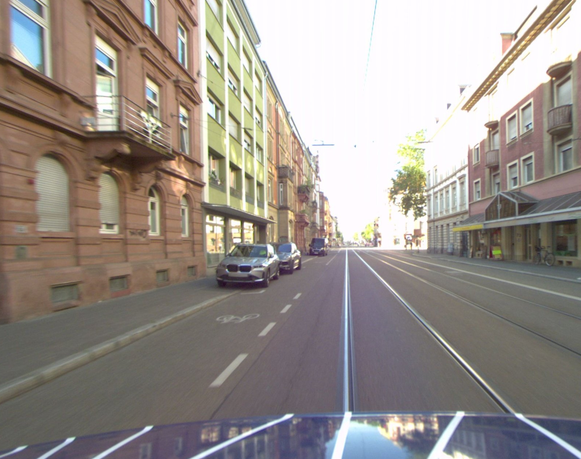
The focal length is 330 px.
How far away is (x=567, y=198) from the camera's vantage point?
14.5 metres

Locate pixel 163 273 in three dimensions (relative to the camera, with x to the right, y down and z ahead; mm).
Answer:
(-4362, 1614, 12860)

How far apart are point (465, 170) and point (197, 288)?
86.8 ft

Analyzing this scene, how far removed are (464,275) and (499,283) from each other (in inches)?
129

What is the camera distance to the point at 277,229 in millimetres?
32848

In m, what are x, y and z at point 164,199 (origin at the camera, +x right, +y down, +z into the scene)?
(-4.47, -1.08, 13.43)

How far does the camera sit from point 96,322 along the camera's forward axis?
318 inches

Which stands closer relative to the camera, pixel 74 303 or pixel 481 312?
pixel 481 312

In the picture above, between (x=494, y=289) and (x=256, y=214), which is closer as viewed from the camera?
(x=494, y=289)

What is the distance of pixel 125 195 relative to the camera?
11.3 meters

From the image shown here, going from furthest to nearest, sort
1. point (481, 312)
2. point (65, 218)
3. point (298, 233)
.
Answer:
point (298, 233) > point (65, 218) > point (481, 312)

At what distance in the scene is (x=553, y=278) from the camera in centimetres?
1173

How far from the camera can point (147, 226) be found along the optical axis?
12.5 meters

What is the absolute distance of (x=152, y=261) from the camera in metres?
12.4

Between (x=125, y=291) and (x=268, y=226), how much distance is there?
1833 cm

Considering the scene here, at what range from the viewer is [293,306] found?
904 centimetres

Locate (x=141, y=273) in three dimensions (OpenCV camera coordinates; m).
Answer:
(-4.60, 1.45, 11.60)

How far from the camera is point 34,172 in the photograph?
872 centimetres

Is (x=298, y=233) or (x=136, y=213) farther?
(x=298, y=233)

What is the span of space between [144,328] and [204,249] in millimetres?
9201

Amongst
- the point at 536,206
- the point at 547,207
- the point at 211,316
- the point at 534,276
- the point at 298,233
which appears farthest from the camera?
the point at 298,233

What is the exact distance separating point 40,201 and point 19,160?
3.62 feet

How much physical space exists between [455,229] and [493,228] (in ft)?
11.9
